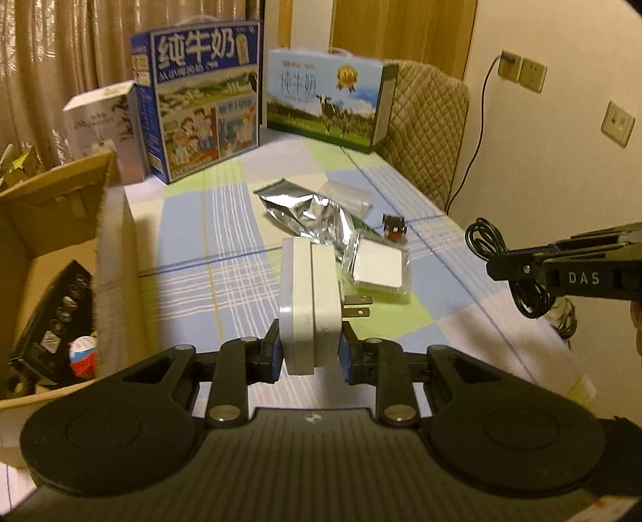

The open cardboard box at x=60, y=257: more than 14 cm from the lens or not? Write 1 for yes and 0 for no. 1
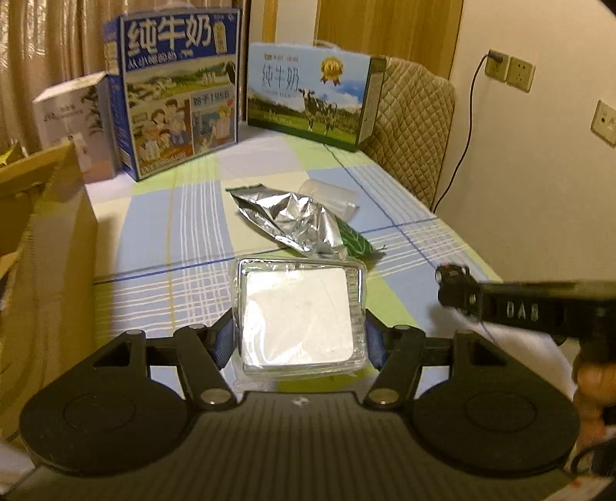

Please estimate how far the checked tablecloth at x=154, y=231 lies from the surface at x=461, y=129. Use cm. approximately 92.4 cm
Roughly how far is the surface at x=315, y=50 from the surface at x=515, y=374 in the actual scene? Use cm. approximately 57.8 cm
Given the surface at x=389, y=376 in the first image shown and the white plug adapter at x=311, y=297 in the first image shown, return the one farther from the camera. the white plug adapter at x=311, y=297 in the first image shown
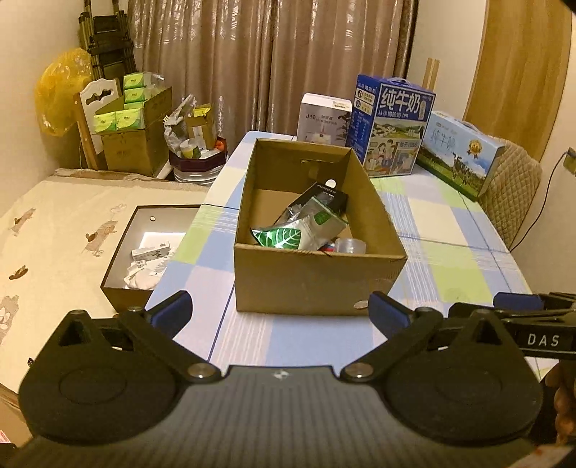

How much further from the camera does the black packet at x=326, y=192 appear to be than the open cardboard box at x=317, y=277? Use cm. approximately 23.7 cm
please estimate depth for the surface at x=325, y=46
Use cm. approximately 136.8 cm
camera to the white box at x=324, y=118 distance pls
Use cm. approximately 65.3 cm
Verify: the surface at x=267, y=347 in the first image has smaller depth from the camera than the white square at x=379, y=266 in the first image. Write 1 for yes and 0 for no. 1
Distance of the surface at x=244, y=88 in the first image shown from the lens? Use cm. approximately 49.9 cm
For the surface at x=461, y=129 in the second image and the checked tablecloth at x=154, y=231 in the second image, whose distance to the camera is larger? the surface at x=461, y=129 in the second image
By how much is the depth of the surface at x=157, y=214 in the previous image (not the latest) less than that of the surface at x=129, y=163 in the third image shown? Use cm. 78.1 cm
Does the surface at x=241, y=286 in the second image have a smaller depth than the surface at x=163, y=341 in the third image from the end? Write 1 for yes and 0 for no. 1
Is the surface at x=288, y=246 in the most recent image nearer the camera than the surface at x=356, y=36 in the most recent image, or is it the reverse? the surface at x=288, y=246 in the most recent image
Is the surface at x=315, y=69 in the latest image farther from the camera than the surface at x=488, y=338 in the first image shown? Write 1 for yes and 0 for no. 1
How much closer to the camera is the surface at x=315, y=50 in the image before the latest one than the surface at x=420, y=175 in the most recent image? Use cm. 32.7 cm
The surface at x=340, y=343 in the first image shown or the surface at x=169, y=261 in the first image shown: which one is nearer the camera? the surface at x=340, y=343 in the first image shown
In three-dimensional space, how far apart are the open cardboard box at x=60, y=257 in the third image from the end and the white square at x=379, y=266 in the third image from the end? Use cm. approximately 45.8 cm
